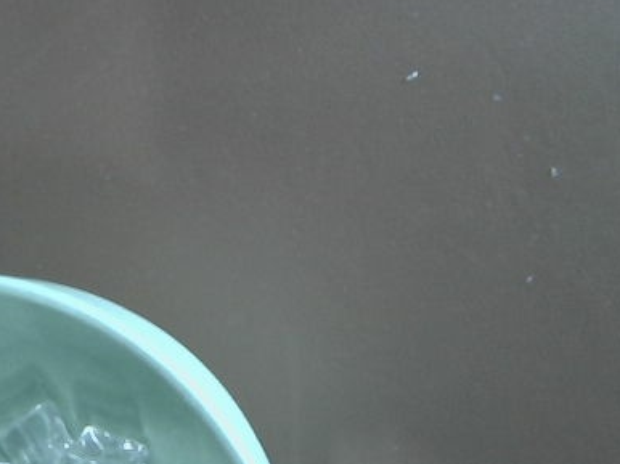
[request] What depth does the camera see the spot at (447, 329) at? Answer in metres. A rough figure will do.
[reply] About 0.19 m
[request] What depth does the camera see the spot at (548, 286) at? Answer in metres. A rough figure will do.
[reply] About 0.19 m
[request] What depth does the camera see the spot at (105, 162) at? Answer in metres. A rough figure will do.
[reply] About 0.19 m
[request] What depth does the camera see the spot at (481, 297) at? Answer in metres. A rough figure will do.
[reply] About 0.19 m
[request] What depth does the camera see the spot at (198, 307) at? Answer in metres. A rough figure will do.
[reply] About 0.20 m
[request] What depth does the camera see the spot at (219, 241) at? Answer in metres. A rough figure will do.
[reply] About 0.19 m
